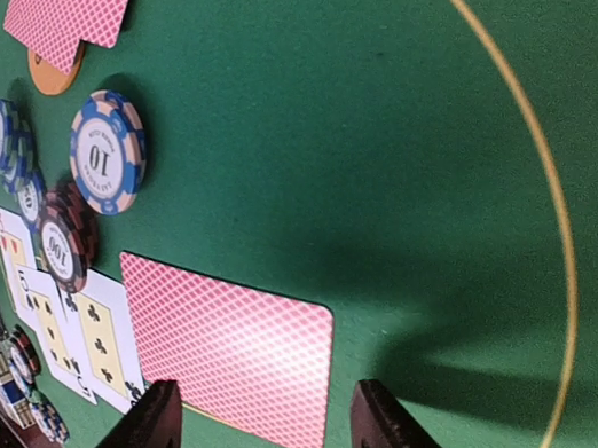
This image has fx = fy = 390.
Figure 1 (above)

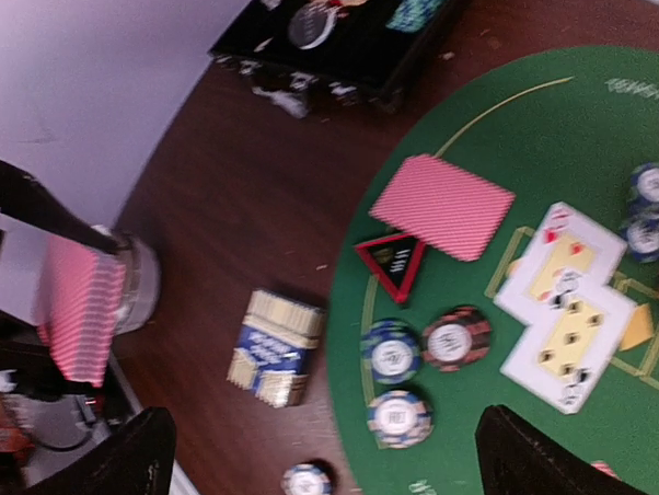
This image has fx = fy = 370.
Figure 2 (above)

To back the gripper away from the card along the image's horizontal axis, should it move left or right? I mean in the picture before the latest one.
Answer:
right
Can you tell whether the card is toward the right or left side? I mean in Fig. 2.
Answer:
right
